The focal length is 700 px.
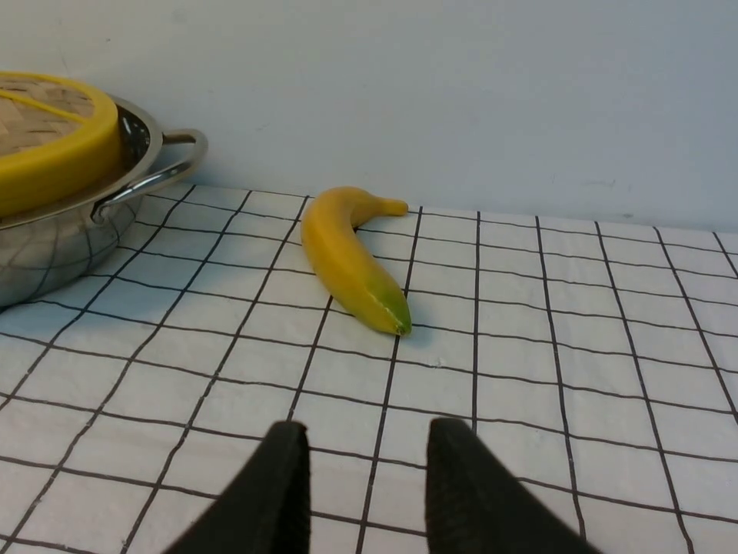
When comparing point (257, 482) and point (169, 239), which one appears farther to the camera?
point (169, 239)

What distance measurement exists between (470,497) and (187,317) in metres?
0.37

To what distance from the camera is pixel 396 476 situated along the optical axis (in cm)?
34.0

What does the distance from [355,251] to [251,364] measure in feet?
0.35

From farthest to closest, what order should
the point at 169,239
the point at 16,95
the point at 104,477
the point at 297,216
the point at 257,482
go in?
the point at 297,216 > the point at 169,239 > the point at 16,95 > the point at 104,477 > the point at 257,482

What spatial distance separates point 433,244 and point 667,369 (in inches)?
7.66

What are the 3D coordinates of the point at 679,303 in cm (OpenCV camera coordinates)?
(21.7, 1.9, 49.8)

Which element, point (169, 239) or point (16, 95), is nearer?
point (16, 95)

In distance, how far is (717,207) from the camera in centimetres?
58.5

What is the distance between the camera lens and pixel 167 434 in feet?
1.15

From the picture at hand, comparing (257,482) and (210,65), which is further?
(210,65)

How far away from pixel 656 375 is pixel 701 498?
0.10 metres

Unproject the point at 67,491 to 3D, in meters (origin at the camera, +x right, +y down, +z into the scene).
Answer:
(-0.139, 0.099, 0.317)

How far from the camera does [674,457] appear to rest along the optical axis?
0.36 meters

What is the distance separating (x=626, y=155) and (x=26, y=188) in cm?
43.8

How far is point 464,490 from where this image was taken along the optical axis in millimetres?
90

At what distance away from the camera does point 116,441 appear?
346mm

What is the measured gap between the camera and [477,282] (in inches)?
19.79

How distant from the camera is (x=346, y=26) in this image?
527 millimetres

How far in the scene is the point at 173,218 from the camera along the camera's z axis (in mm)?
551

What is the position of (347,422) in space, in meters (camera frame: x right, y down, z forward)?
(-0.011, 0.078, 0.370)

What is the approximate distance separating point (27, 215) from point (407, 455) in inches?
10.08

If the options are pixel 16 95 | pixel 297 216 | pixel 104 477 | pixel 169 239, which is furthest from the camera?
pixel 297 216
